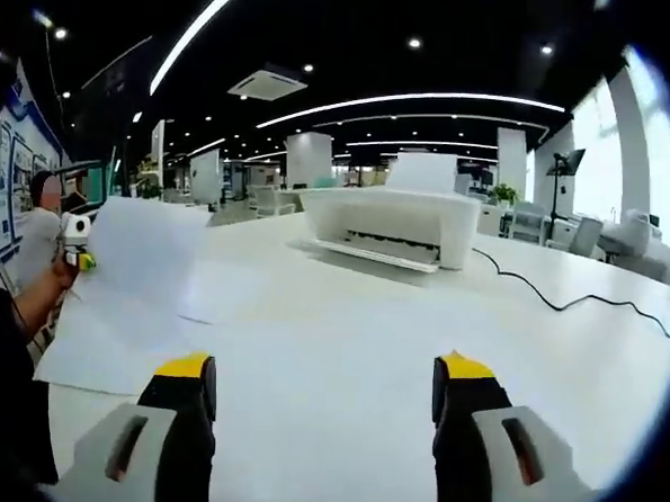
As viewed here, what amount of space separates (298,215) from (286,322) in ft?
3.069

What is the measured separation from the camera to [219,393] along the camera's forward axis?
0.511 ft

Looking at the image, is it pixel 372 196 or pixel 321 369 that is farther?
pixel 372 196

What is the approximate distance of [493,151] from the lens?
15.075 ft

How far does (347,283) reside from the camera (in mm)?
394

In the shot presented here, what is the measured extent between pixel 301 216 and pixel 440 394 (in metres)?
1.072

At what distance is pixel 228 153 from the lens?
4.665 m

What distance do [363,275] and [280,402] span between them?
29.7cm

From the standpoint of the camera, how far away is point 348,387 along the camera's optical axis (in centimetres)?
17.8

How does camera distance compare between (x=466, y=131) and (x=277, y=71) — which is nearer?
(x=277, y=71)

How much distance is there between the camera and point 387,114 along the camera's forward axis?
475.7cm

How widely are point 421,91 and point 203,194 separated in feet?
12.396

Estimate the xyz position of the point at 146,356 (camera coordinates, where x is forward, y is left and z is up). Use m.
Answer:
(0.175, 0.199, -0.113)

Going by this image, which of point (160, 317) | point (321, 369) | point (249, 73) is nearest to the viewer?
point (321, 369)

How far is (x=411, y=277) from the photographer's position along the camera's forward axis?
0.420 m

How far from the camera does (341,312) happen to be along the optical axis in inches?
11.93

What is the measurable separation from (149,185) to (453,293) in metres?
3.735

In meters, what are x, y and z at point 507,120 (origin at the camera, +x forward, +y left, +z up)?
(3.425, -3.650, 2.715)

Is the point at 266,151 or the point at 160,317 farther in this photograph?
the point at 266,151

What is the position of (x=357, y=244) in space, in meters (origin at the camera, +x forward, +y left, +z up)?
(0.570, -0.054, 0.015)

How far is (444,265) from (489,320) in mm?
200

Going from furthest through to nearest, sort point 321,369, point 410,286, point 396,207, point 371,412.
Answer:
1. point 396,207
2. point 410,286
3. point 321,369
4. point 371,412

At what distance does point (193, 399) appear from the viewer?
0.199ft
